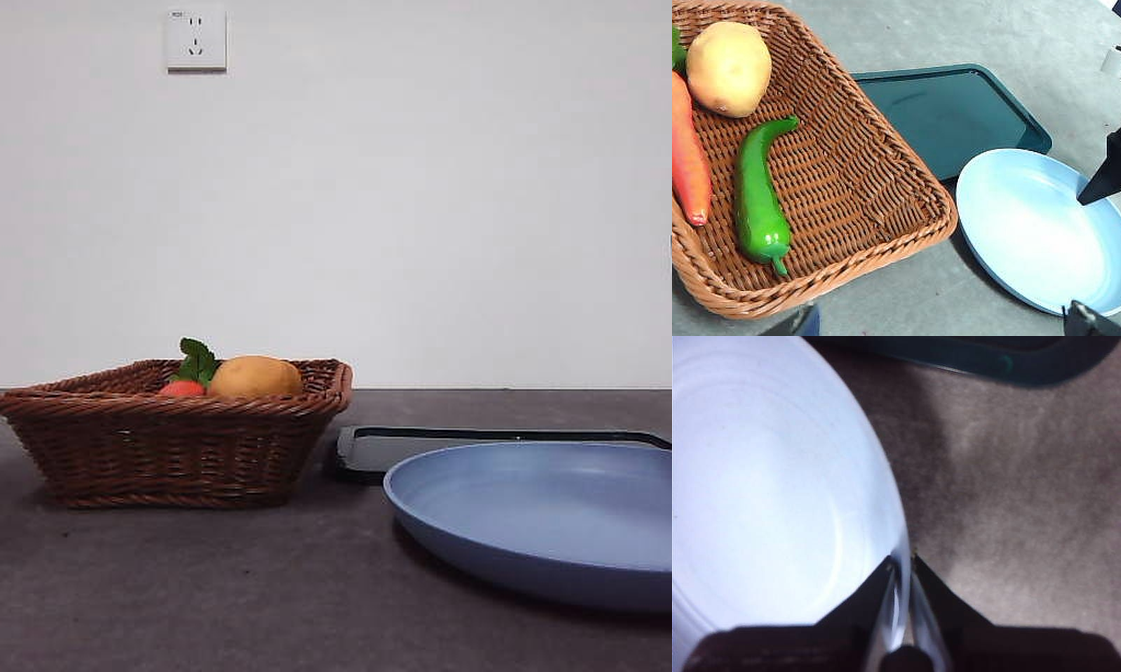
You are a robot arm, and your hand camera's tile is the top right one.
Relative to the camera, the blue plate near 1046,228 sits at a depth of 511 millimetres.
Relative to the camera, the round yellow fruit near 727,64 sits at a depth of 385 millimetres.
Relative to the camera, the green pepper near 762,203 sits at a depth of 345 millimetres.
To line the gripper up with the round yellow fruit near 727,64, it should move 167 millimetres to the left and 49 millimetres up.
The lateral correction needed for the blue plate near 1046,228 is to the right.
